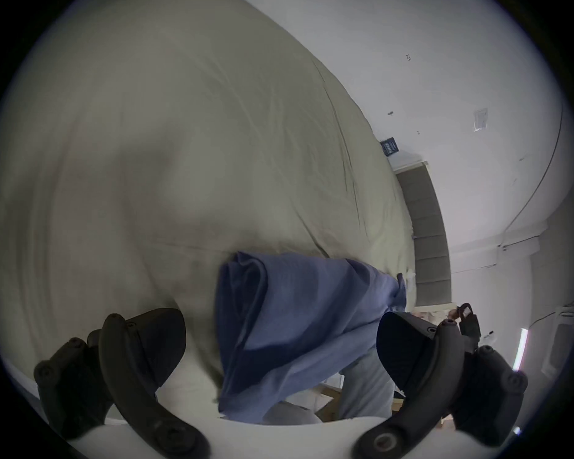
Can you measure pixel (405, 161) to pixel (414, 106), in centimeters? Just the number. 57.4
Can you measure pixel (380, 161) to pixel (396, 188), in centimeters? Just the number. 35.6
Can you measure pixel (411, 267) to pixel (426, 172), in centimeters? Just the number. 84.5
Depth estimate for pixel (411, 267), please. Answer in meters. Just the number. 0.891
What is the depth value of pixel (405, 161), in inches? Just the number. 49.1
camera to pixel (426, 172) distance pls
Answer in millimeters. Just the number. 1102
